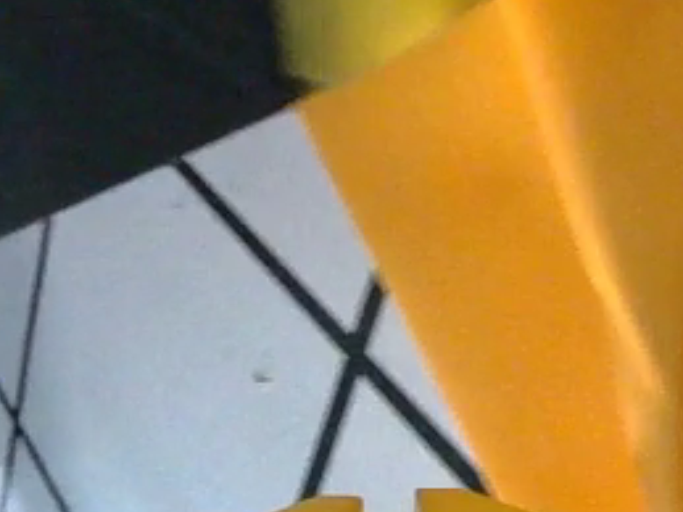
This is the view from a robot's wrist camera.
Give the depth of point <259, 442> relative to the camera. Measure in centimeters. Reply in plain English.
In this image, the depth of point <259, 442> is roughly 17.3 centimeters.
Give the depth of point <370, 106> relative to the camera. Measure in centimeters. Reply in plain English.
In this image, the depth of point <370, 106> is roughly 13.9 centimeters.
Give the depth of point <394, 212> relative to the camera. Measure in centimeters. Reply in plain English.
In this image, the depth of point <394, 212> is roughly 13.9 centimeters.
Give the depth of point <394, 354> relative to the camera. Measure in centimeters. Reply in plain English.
In this image, the depth of point <394, 354> is roughly 14.3 centimeters.
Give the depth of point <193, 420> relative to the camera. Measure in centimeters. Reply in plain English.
In this image, the depth of point <193, 420> is roughly 19.1 centimeters.
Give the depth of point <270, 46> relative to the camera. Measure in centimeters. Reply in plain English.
In this image, the depth of point <270, 46> is roughly 6.4 centimeters.
